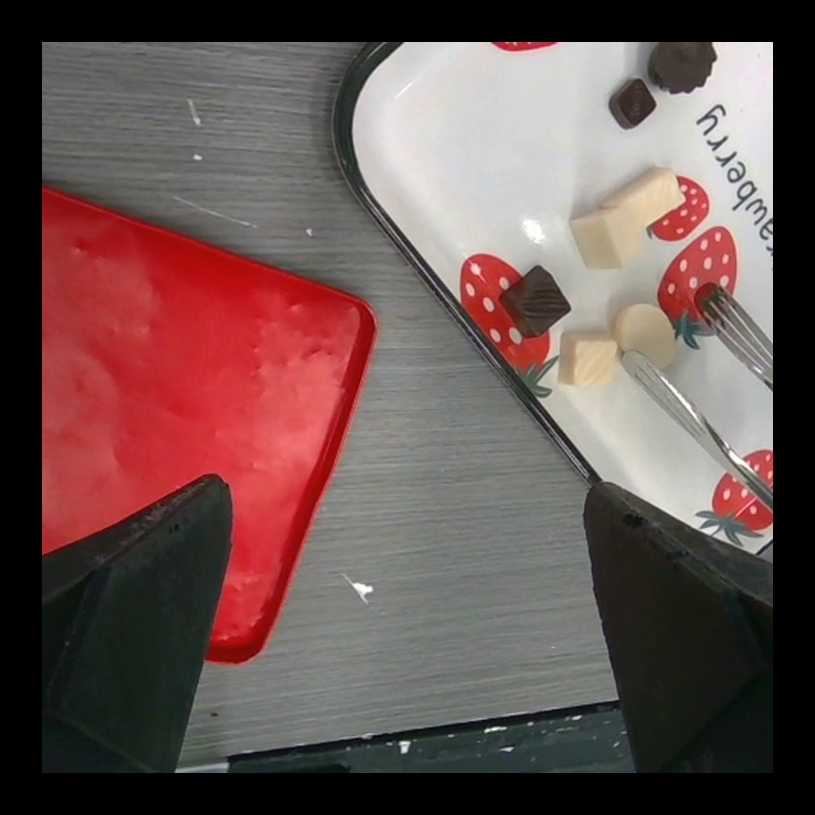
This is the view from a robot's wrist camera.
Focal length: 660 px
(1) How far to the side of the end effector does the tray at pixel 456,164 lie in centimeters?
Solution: 2.1 cm right or so.
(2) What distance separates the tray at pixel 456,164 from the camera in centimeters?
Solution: The camera is 30.3 cm from the tray at pixel 456,164.
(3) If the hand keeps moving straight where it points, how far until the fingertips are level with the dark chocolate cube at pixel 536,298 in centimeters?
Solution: It's 16.3 cm.
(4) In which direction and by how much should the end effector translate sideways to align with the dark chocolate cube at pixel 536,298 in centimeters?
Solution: From here, 6.0 cm right.
